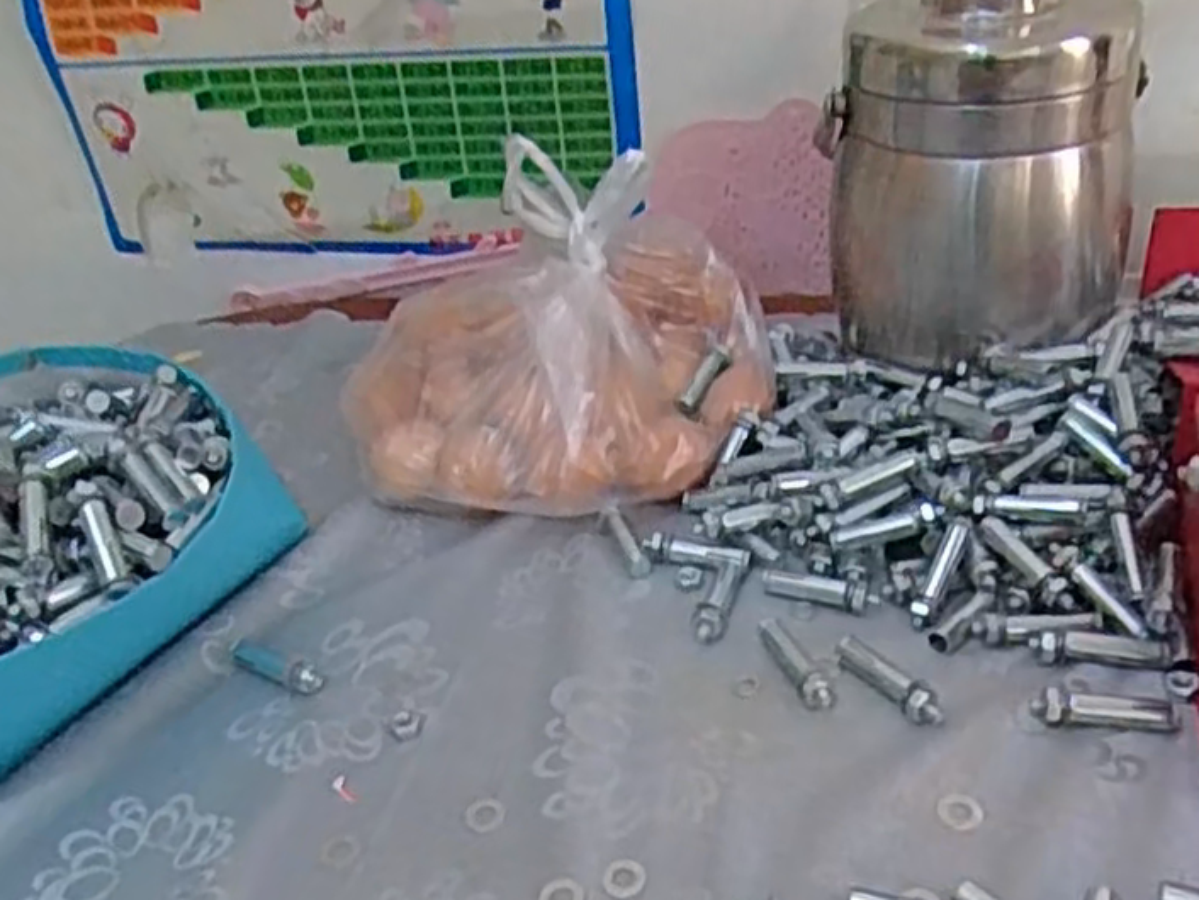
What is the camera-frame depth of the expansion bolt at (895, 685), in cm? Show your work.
Edges: (839, 641), (941, 720)
Actual span parallel to the image plane: about 5.5 cm
Span in pixels = sqrt((941 - 839)^2 + (720 - 641)^2) = 129 px
Focal length: about 1130 px
Distance from the camera = focal length * actual span / span in pixels = 1130 * 5.5 / 129 = 48.2 cm
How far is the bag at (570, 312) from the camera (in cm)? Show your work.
Edges: (343, 393), (775, 393)
Actual span parallel to the image plane: about 23.6 cm
Span in pixels = 775 - 343 = 432 px
Distance from the camera = focal length * actual span / span in pixels = 1130 * 23.6 / 432 = 61.7 cm
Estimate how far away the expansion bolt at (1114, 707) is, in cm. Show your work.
Edges: (1031, 706), (1177, 714)
Actual span parallel to the image plane: about 5.9 cm
Span in pixels = sqrt((1177 - 1031)^2 + (714 - 706)^2) = 146 px
Distance from the camera = focal length * actual span / span in pixels = 1130 * 5.9 / 146 = 45.7 cm
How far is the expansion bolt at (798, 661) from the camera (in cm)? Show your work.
Edges: (765, 619), (827, 708)
Actual span parallel to the image plane: about 4.8 cm
Span in pixels = sqrt((827 - 765)^2 + (708 - 619)^2) = 108 px
Distance from the camera = focal length * actual span / span in pixels = 1130 * 4.8 / 108 = 50.2 cm
